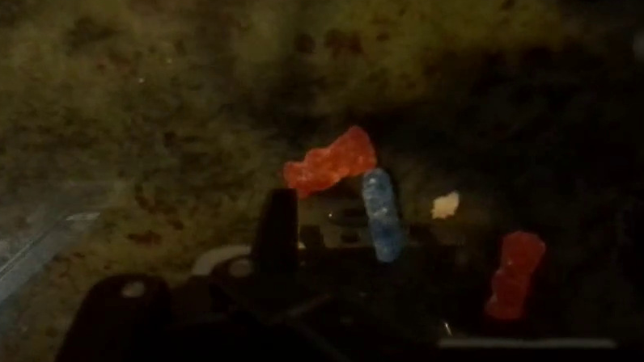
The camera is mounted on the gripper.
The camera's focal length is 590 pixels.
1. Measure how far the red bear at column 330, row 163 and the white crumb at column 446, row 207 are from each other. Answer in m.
The distance separating the red bear at column 330, row 163 and the white crumb at column 446, row 207 is roughly 0.040 m.
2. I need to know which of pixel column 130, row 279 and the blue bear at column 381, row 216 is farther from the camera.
Depth comparison of pixel column 130, row 279 and the blue bear at column 381, row 216: the farther is the blue bear at column 381, row 216.
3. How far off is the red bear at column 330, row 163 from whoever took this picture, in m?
The depth of the red bear at column 330, row 163 is 0.182 m.
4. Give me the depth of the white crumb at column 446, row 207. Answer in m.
In this image, the depth of the white crumb at column 446, row 207 is roughly 0.187 m.
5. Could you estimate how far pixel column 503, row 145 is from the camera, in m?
Pixel column 503, row 145 has a depth from the camera of 0.179 m.
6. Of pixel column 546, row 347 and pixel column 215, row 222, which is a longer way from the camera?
Comparing pixel column 546, row 347 with pixel column 215, row 222, the object at greater depth is pixel column 215, row 222.
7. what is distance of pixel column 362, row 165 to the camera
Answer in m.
Relative to the camera, pixel column 362, row 165 sits at a depth of 0.181 m.
